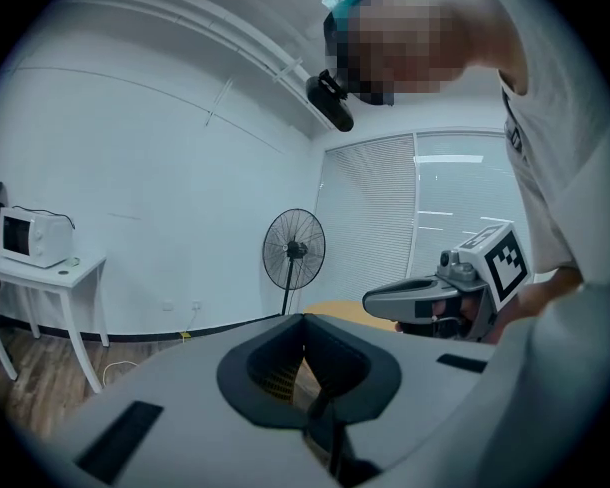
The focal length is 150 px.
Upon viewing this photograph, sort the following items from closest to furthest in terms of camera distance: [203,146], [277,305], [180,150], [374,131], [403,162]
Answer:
[180,150] < [203,146] < [403,162] < [374,131] < [277,305]

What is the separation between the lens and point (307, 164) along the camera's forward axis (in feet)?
6.724

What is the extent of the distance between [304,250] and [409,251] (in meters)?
0.984

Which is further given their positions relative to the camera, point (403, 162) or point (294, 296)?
point (294, 296)

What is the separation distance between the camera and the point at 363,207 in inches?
58.56

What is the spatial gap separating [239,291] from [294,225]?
958 millimetres

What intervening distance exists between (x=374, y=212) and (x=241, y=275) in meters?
1.546

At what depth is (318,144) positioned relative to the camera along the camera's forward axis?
1958 millimetres

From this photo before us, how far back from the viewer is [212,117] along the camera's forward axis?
1040 millimetres

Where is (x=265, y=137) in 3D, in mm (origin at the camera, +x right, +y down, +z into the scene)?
(-458, -1242, 1511)

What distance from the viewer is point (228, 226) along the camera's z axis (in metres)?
1.394

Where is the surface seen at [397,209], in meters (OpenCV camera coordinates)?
(0.863, -0.321, 1.265)

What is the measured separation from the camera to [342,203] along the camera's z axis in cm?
165.4

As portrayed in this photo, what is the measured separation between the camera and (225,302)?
57.49 inches

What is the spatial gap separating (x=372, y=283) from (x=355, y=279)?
17.8 cm

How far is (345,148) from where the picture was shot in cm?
167.4

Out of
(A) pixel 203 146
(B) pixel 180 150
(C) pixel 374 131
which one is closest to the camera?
(B) pixel 180 150

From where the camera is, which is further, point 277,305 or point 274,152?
point 277,305

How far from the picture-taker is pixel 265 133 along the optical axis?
1.498 metres

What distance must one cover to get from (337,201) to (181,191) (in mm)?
1569

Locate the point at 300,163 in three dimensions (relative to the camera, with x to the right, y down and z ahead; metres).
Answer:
(-0.062, -1.133, 1.970)

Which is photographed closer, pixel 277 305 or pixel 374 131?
pixel 374 131

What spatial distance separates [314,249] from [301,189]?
3.341ft
